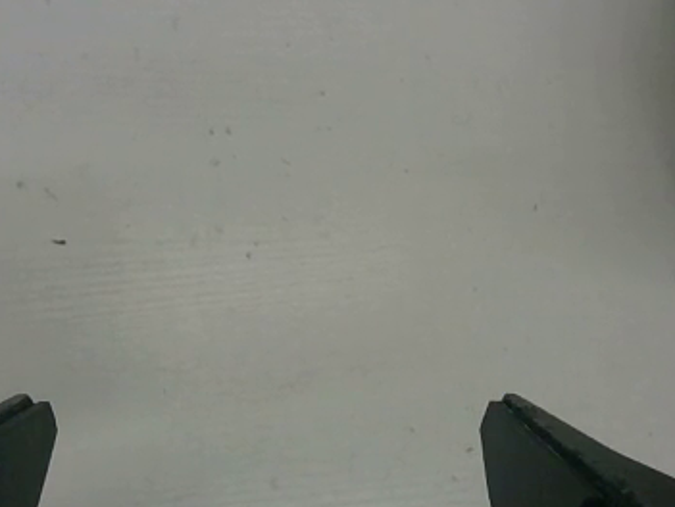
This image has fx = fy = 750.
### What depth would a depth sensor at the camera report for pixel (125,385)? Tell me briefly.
The distance from the camera to pixel (125,385) is 313 mm.

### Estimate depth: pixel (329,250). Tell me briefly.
Pixel (329,250) appears at a camera distance of 363 mm.

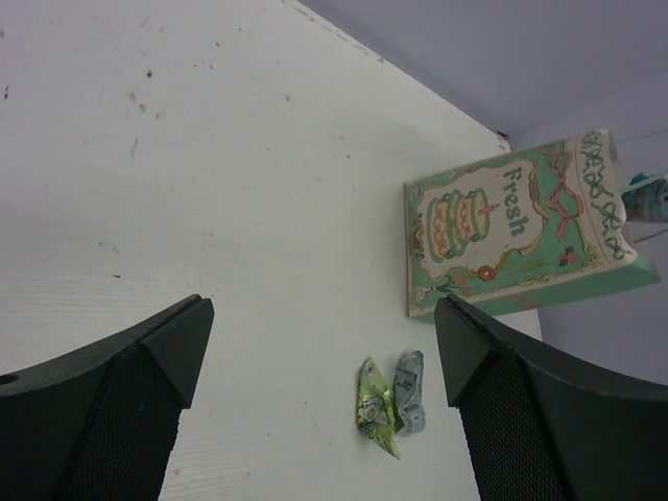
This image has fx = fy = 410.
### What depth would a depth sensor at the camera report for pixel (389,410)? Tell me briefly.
The distance from the camera to pixel (389,410) is 437 mm.

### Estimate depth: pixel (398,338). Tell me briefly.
Pixel (398,338) appears at a camera distance of 519 mm.

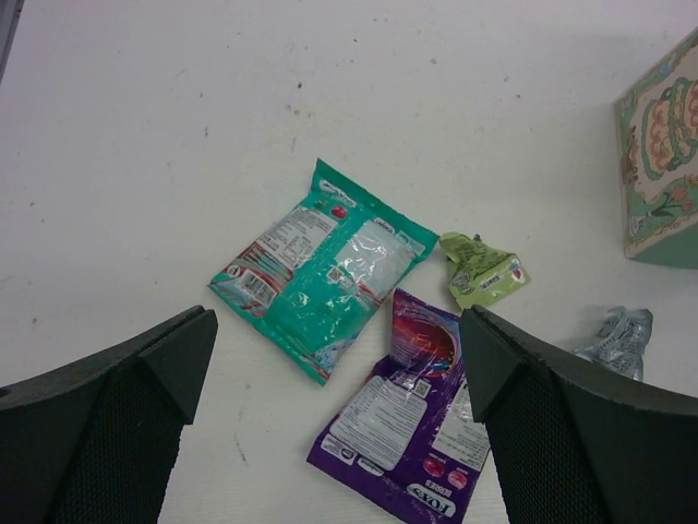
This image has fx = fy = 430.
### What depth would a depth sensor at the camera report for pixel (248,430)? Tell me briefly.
The distance from the camera to pixel (248,430) is 350 mm.

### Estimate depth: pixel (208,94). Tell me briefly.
Pixel (208,94) appears at a camera distance of 457 mm.

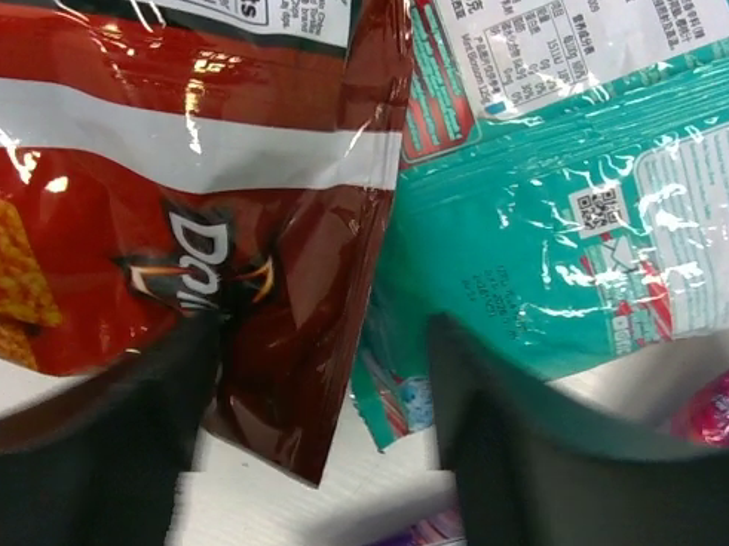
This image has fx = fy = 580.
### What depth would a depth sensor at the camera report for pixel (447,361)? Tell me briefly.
The distance from the camera to pixel (447,361) is 121 mm.

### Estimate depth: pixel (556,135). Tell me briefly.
Pixel (556,135) appears at a camera distance of 140 mm.

